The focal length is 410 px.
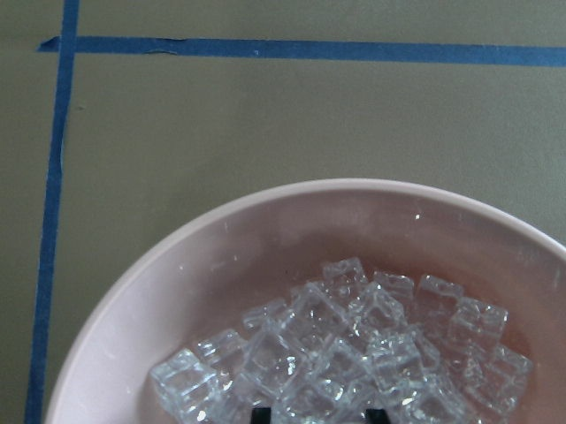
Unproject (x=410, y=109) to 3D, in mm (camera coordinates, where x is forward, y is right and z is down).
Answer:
(220, 68, -55)

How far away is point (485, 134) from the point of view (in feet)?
0.709

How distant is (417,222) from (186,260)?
83mm

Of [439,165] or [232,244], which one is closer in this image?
[232,244]

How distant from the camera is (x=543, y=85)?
0.214 m

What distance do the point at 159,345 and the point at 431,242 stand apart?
123mm

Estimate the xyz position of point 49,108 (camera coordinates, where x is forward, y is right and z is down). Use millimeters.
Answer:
(243, -140, -61)

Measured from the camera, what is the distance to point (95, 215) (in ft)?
0.781

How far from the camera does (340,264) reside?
0.194 meters

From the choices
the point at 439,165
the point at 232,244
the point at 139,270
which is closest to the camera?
the point at 139,270

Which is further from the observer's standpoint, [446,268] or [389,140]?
[389,140]

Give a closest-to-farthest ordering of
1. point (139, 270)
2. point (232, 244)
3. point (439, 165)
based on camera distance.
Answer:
point (139, 270) → point (232, 244) → point (439, 165)

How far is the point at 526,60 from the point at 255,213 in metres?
0.179

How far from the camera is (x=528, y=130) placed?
214mm

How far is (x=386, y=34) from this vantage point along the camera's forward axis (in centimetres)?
22.3

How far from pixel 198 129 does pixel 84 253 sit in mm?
98

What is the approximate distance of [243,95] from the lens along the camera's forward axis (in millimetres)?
230

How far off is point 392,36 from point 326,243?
0.123 meters

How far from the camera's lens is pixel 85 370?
5.46 inches

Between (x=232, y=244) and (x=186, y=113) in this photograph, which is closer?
(x=232, y=244)

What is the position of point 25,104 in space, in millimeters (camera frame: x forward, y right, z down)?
(245, -156, -64)

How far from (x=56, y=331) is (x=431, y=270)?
21.1 centimetres

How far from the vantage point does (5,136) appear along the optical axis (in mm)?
246
